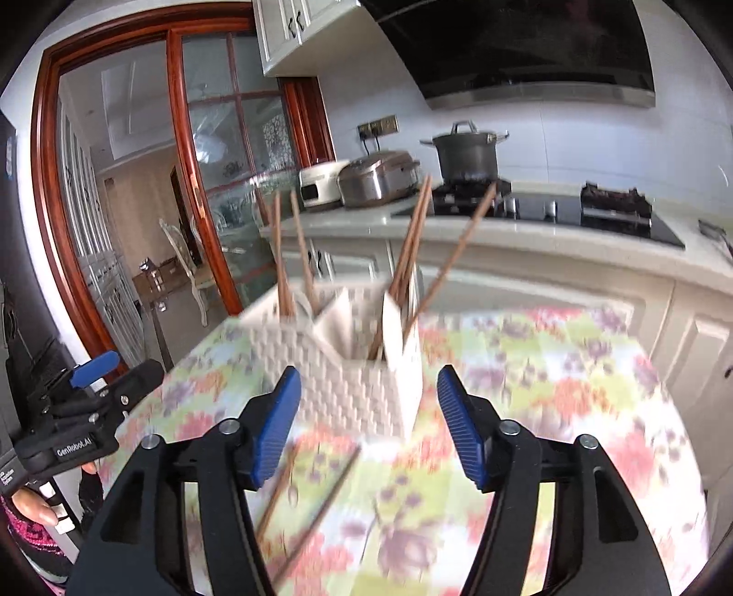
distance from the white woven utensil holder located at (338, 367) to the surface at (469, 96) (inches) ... 42.1
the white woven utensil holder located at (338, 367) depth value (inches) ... 8.8
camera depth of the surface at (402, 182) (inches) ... 41.9
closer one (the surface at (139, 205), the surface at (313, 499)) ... surface at (313, 499)
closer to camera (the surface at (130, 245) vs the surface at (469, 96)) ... surface at (469, 96)
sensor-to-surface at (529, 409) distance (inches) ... 10.1
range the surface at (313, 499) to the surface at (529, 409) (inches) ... 9.5
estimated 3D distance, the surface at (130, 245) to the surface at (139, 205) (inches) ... 30.1
